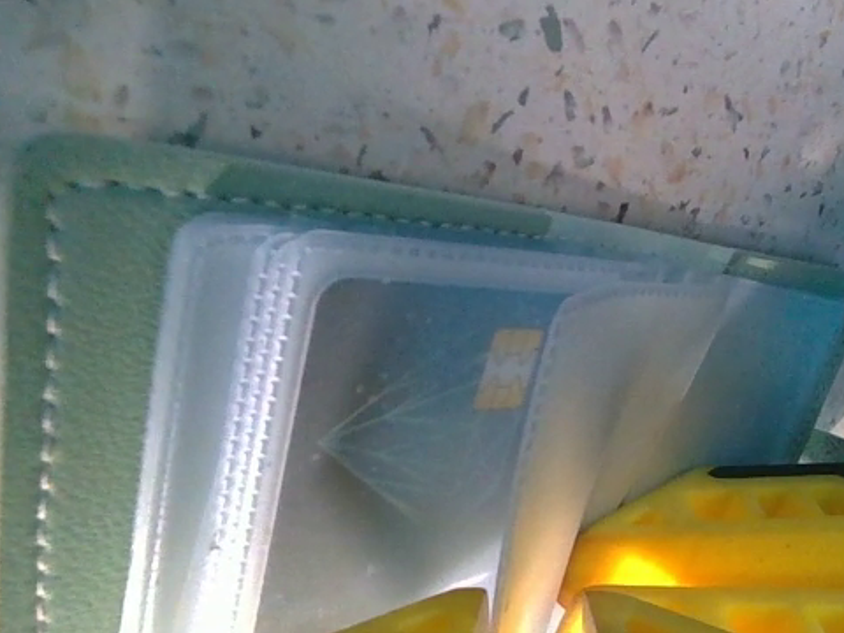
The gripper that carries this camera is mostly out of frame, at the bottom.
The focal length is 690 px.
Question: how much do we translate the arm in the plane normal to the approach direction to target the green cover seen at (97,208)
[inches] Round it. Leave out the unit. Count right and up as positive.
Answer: [-1, 2]

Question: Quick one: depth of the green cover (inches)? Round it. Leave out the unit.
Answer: 2

